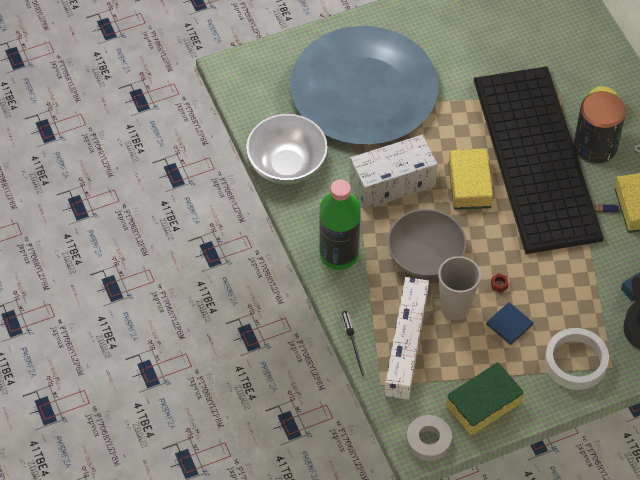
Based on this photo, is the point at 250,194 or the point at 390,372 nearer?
the point at 390,372

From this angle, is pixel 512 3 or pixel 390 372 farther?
pixel 512 3

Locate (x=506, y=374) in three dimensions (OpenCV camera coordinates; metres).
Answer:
(0.287, 0.207, 2.984)

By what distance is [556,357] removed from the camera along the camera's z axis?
304.1 centimetres

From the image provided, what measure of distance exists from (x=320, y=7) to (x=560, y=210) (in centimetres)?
132.2

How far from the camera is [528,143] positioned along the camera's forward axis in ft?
10.637

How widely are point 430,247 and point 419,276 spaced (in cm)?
7.6

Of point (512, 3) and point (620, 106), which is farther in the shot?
point (512, 3)

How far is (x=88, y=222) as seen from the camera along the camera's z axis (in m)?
4.028

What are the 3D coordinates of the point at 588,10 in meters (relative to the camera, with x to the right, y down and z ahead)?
(0.473, -0.404, 3.420)

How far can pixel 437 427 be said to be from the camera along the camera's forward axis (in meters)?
2.954

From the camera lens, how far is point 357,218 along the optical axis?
3028 mm

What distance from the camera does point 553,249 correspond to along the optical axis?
3146mm

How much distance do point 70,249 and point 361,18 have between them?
923 mm

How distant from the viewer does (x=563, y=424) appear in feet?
9.776

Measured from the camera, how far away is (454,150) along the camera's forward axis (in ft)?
10.530

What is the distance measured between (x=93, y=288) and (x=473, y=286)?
118.0 cm
